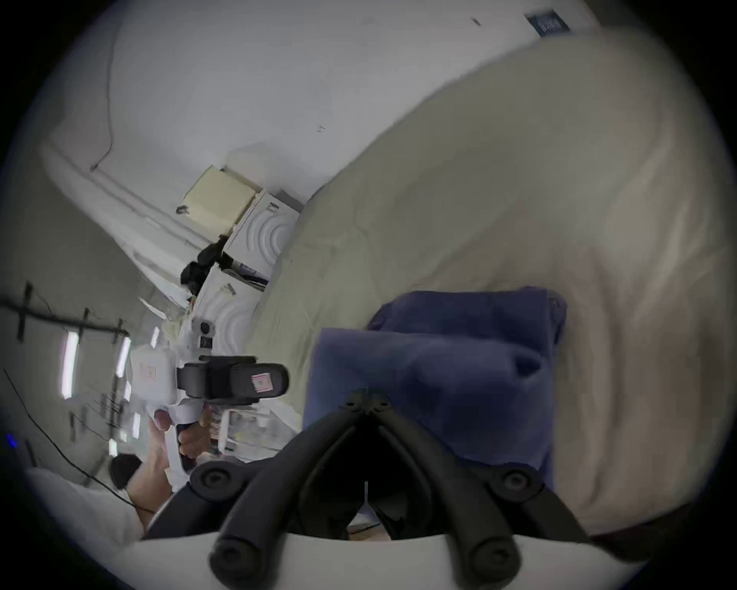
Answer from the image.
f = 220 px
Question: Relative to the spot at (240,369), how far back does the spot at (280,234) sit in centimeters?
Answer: 113

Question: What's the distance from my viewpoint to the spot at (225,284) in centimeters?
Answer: 105

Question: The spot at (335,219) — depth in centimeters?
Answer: 57

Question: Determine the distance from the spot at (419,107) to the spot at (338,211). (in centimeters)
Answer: 62

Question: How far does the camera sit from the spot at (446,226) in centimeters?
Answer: 22

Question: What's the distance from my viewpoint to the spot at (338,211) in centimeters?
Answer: 59

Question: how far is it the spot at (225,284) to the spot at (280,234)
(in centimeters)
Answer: 49

